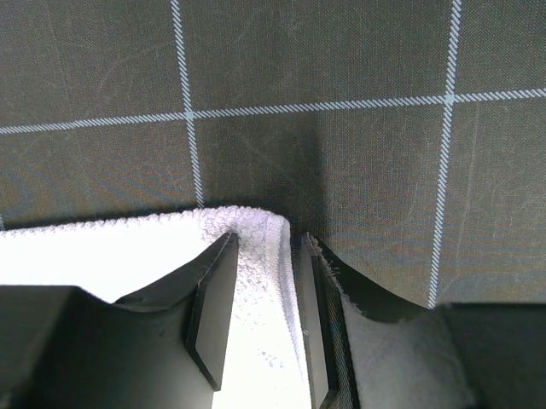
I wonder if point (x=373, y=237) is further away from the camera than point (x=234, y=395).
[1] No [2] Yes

[1]

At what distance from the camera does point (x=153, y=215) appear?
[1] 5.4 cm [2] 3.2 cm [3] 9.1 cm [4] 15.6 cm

[4]

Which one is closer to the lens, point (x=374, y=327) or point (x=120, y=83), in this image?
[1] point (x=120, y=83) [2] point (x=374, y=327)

[2]

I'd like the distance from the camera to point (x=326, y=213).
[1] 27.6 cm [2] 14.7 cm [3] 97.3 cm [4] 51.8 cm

[2]

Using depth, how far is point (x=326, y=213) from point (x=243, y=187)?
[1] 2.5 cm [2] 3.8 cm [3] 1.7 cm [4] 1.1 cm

[2]

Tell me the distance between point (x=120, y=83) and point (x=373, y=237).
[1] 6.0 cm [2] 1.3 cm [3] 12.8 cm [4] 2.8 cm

[3]

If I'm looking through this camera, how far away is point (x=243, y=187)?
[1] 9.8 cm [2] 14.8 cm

[2]

